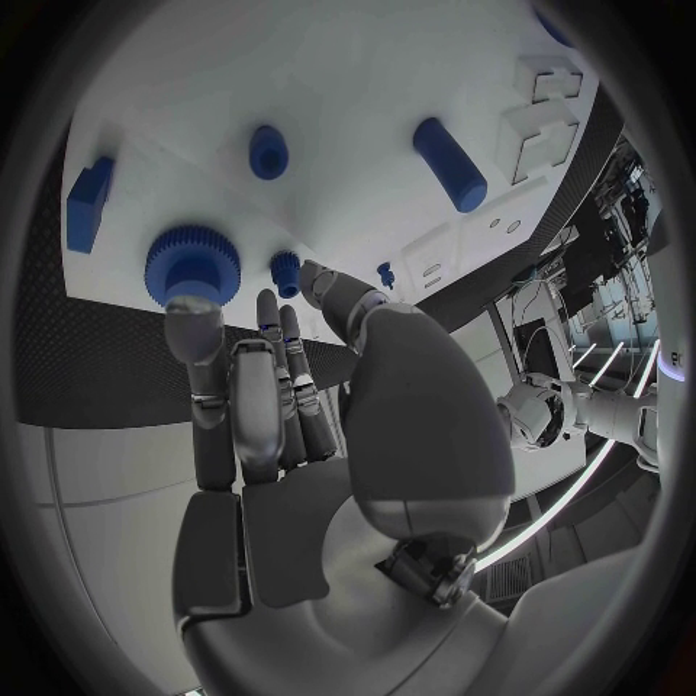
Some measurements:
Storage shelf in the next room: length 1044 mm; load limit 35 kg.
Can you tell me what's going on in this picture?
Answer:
A grey robotic hand reaches toward a white surface holding several blue parts, including toothed gears, seen through a fisheye lens.
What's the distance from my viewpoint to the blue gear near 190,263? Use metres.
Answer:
About 0.086 m.
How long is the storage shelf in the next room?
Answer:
The storage shelf is 1044 mm long.
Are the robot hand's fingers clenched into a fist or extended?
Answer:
Extended
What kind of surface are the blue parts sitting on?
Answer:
They are on a smooth white tabletop or panel.
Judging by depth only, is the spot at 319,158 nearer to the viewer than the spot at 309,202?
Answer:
Yes
